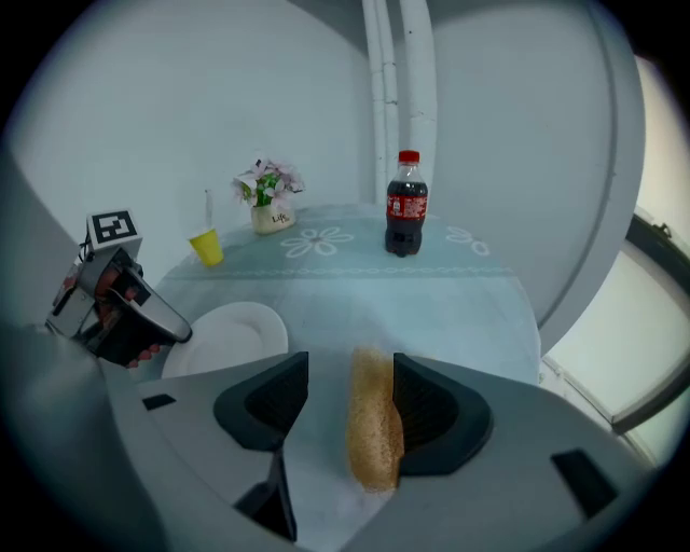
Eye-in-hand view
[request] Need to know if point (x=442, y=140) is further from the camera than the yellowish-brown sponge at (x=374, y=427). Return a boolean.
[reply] True
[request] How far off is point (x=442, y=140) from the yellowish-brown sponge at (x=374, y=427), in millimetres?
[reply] Roughly 696 millimetres.
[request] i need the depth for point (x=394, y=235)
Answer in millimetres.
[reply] Looks like 254 millimetres.
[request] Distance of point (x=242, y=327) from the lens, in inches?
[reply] Approximately 6.5 inches.
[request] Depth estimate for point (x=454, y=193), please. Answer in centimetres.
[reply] Approximately 48.9 centimetres.
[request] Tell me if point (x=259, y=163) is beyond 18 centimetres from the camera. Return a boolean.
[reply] True
